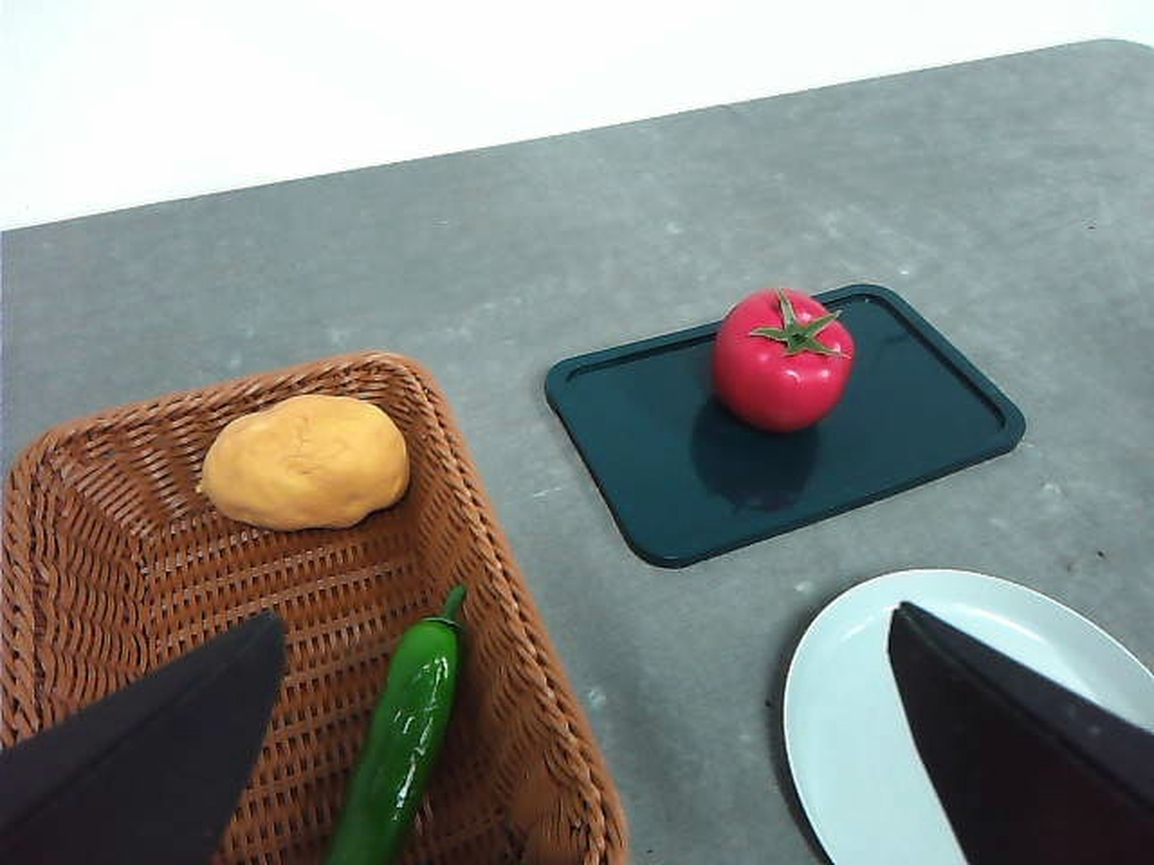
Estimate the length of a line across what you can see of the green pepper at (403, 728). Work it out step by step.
Actual size: about 3.0 cm
Opposite edges: (373, 718), (443, 742)
Size in pixels = sqrt((443 - 373)^2 + (742 - 718)^2) = 74 px
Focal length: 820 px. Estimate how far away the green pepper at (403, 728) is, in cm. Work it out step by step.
Depth = focal length * actual size / size in pixels = 820 * 3.0 / 74 = 33.2 cm
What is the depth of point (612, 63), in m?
0.741
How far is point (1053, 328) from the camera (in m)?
0.598
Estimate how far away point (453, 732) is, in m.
0.361
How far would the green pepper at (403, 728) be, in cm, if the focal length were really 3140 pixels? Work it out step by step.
Depth = focal length * actual size / size in pixels = 3140 * 3.0 / 74 = 127.3 cm
